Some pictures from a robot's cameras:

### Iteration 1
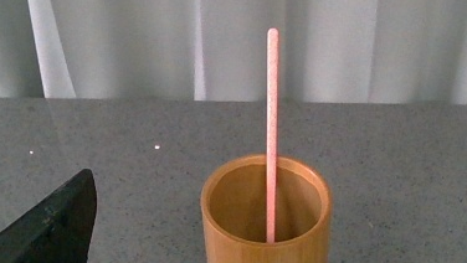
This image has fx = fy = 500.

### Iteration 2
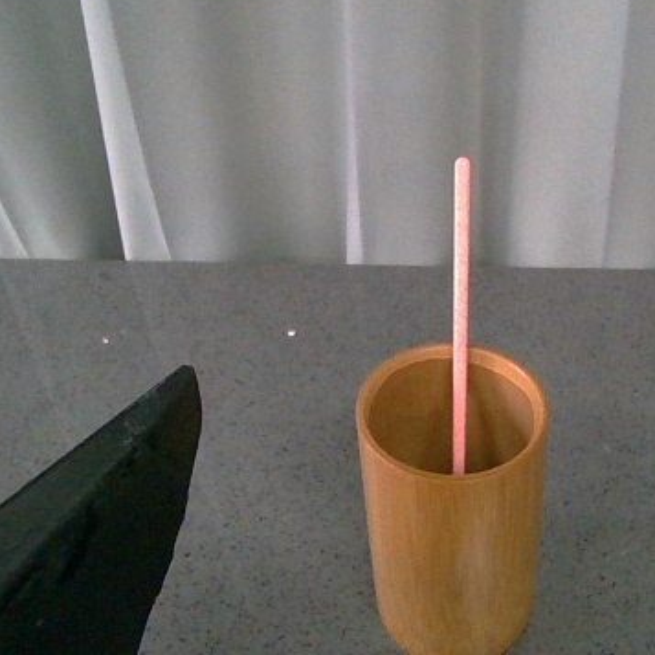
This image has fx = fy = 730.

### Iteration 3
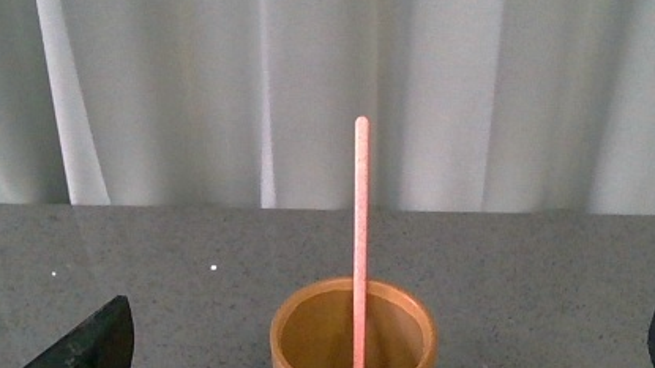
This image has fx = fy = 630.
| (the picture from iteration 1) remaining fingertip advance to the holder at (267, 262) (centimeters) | 12 |
